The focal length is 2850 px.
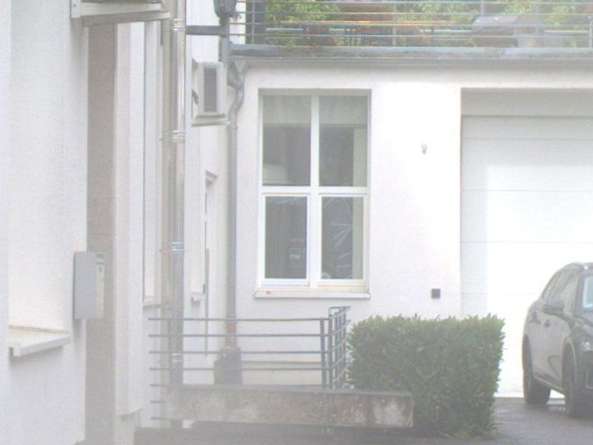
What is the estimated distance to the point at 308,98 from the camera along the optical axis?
33886mm

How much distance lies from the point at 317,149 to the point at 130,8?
25724 mm

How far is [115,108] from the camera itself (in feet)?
53.8

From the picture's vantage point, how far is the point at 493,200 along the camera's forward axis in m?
33.9

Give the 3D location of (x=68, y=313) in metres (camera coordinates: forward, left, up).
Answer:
(13.19, 1.05, -0.42)

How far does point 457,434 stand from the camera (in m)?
24.2

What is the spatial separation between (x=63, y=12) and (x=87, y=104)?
44 centimetres

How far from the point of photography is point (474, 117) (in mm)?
33228

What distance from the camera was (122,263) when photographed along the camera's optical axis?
13703mm

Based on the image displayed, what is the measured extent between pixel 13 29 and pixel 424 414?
11.3 metres

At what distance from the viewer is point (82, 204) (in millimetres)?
13262

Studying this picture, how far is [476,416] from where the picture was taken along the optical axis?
23.3 m

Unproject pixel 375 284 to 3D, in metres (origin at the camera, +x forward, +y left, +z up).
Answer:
(33.64, -0.92, -0.72)

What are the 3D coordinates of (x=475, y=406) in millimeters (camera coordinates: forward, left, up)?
(23289, -1469, -1492)

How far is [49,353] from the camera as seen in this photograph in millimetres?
11601
